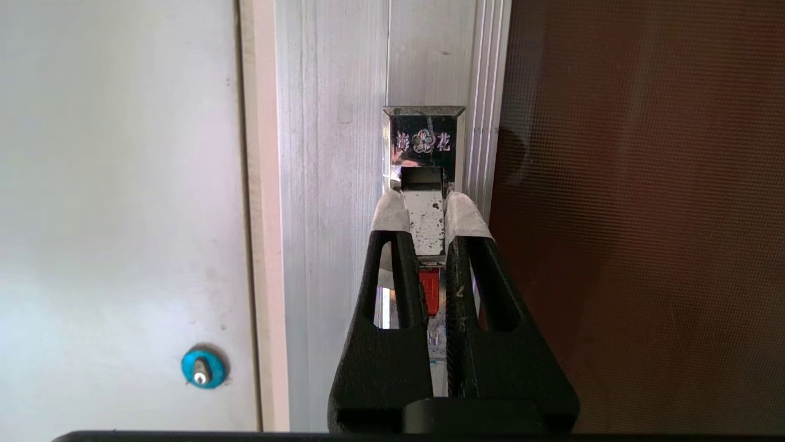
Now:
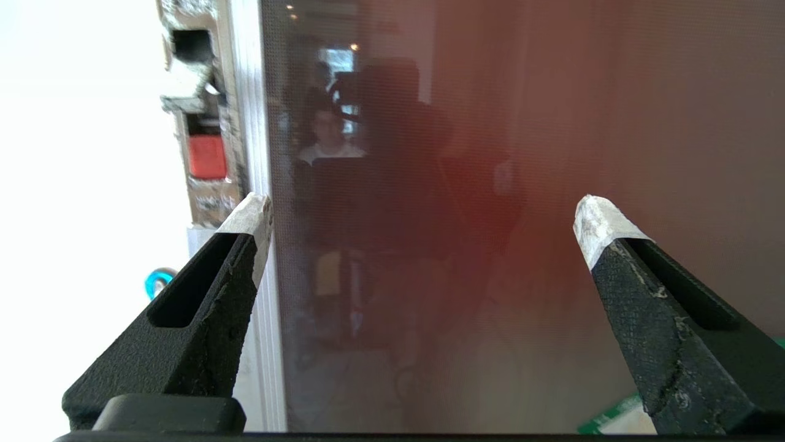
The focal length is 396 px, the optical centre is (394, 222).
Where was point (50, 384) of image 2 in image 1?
out of view
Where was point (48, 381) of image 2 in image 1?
out of view
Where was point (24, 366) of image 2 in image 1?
out of view
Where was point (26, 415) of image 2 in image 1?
out of view
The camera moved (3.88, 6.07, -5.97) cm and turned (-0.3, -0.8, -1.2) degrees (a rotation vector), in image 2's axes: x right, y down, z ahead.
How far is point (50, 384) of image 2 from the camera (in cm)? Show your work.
Match in image 1: out of view, so can't triangulate
Estimated depth ≈ 54.1 cm
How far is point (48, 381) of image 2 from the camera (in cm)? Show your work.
Match in image 1: out of view, so can't triangulate
Estimated depth ≈ 54.0 cm
